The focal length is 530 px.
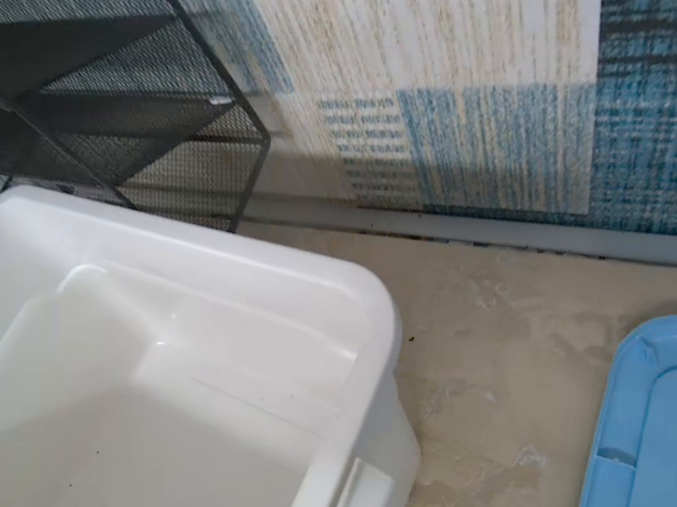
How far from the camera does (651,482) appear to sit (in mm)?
286

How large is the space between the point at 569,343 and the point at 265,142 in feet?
0.877

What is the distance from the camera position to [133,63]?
1.500ft

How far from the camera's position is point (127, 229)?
0.307 m

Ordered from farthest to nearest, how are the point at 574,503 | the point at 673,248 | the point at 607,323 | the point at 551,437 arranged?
the point at 673,248, the point at 607,323, the point at 551,437, the point at 574,503

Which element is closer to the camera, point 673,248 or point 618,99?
point 618,99

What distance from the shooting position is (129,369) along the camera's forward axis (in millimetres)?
457

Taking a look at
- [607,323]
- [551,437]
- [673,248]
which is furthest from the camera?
[673,248]

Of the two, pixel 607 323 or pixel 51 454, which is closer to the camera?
pixel 607 323

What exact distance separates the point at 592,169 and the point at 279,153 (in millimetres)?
257

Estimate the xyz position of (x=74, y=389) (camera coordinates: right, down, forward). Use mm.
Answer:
(-213, 105, 417)

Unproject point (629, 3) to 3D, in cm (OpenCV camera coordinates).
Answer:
(14.8, -11.7, 29.1)

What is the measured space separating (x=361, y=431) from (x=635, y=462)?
0.655ft

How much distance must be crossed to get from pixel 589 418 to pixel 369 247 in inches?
8.29

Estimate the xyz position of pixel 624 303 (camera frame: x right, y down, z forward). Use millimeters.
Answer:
(190, 33, 355)

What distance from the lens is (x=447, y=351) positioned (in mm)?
380

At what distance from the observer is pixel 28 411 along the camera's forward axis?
0.391 meters

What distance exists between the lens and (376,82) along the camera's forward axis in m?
0.395

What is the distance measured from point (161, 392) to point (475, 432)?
10.41 inches

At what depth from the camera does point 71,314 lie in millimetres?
414

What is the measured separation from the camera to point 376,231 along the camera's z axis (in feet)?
1.578

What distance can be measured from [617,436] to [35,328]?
0.406 m

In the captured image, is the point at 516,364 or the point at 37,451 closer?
the point at 516,364
